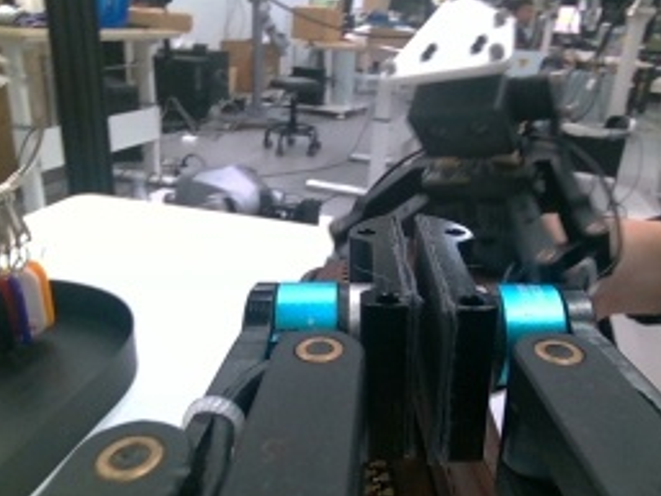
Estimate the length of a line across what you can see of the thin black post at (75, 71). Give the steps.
Real span ≈ 9.7 cm
Endpoints: (55, 73), (101, 69)
Span in the image = √((101 - 55)² + (73 - 69)²) = 46 px
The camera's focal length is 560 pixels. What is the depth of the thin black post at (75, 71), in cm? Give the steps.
Depth = focal length · real span / span in the image = 560 · 9.7 / 46 = 118.1 cm
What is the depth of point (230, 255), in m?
0.52
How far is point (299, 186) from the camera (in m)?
2.80
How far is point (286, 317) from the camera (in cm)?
9.2
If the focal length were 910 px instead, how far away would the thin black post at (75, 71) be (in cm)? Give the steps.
Depth = focal length · real span / span in the image = 910 · 9.7 / 46 = 191.9 cm
